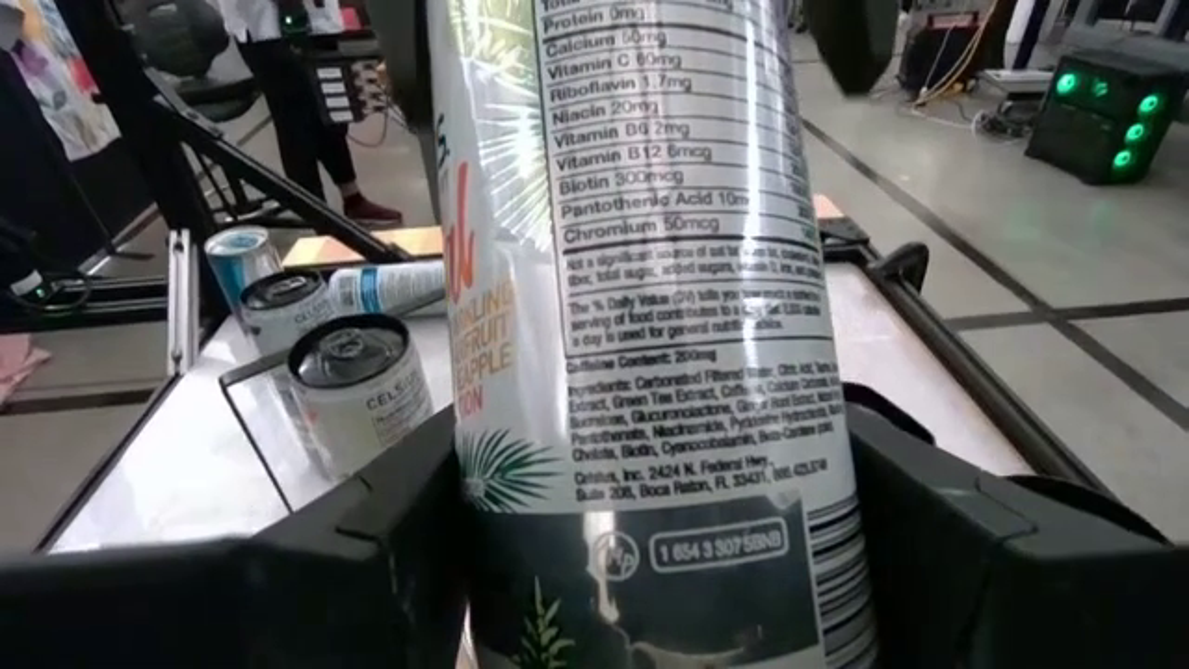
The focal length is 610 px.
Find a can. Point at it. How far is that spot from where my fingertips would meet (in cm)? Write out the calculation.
Where the fingertips would meet: pixel (651, 433), depth ~ 10.9 cm
Can: pixel (632, 335), depth ~ 6.8 cm
Forward = object depth - fingertip depth = 6.8 - 10.9 = -4.1 cm
Right of the fingertips ~ -0.6 cm
Down from the fingertips ~ -1.8 cm
Total distance = sqrt(forward**2 + right**2 + down**2) = sqrt((-4.1)**2 + (-0.6)**2 + (-1.8)**2) = 4.5 cm
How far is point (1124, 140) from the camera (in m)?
2.65
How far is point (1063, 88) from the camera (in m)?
2.87
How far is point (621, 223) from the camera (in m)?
0.07
